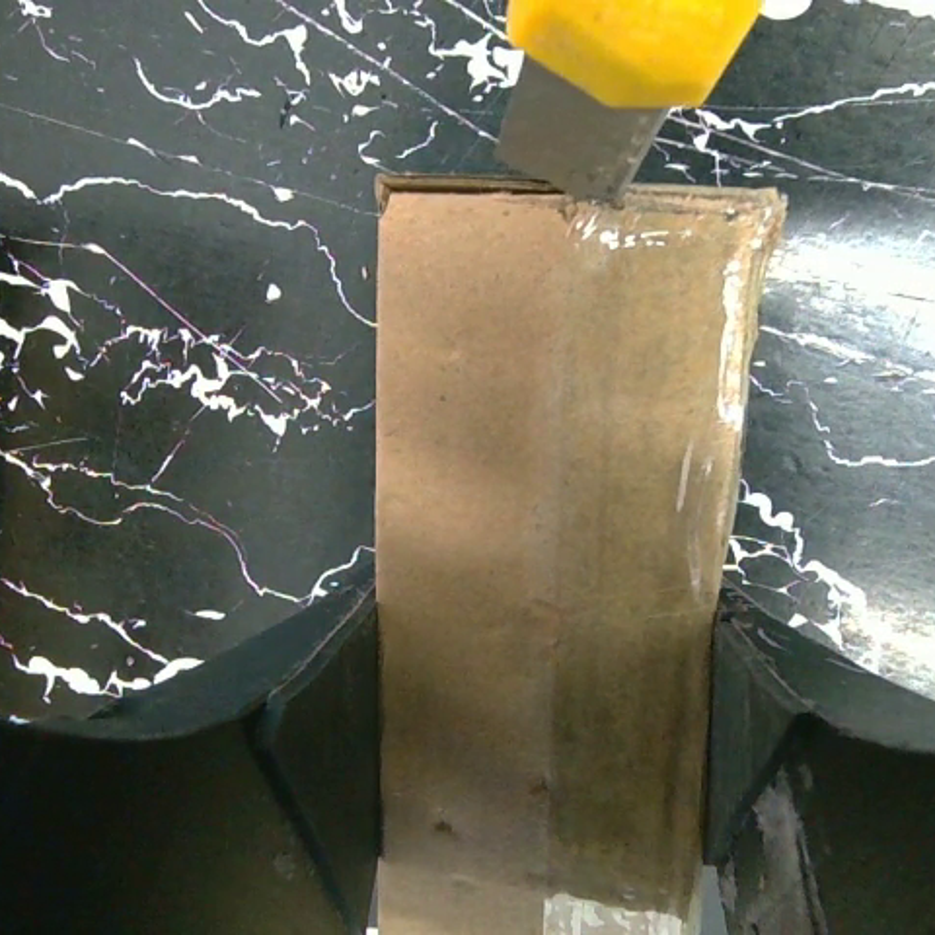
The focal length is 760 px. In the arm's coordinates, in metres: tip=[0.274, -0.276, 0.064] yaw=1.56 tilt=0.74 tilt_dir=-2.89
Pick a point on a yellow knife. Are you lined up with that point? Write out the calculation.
Yellow knife: pixel (632, 39)
Spot straight below the gripper: (540, 573)
Error right in the picture ≈ 0.025 m
Error up in the picture ≈ 0.071 m
Picture right, in the arm's axes = (cos(yaw), sin(yaw)) = (cos(1.56), sin(1.56)) = (0.011, 1.000)
Picture up, in the arm's axes = (-sin(yaw), cos(yaw)) = (-1.000, 0.011)
Move = error right × picture right + error up × picture up = 0.025 × (0.011, 1.000) + 0.071 × (-1.000, 0.011) = (-0.071, 0.026) m
Target = tip + move = (0.274, -0.276) + (-0.071, 0.026) = (0.203, -0.250) m
Length of the move = √((-0.071)² + 0.026²) = 0.076 m
Lined up (within 0.02 m)? 0.076 ≥ 0.02, so no
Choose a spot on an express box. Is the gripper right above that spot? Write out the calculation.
Express box: pixel (548, 546)
Spot straight below the gripper: (540, 573)
Error right in the picture ≈ 0.011 m
Error up in the picture ≈ 0.015 m
Picture right, in the arm's axes = (cos(yaw), sin(yaw)) = (cos(1.56), sin(1.56)) = (0.011, 1.000)
Picture up, in the arm's axes = (-sin(yaw), cos(yaw)) = (-1.000, 0.011)
Move = error right × picture right + error up × picture up = 0.011 × (0.011, 1.000) + 0.015 × (-1.000, 0.011) = (-0.015, 0.011) m
Target = tip + move = (0.274, -0.276) + (-0.015, 0.011) = (0.259, -0.265) m
Length of the move = √((-0.015)² + 0.011²) = 0.019 m
Lined up (within 0.02 m)? 0.019 < 0.02, so yes
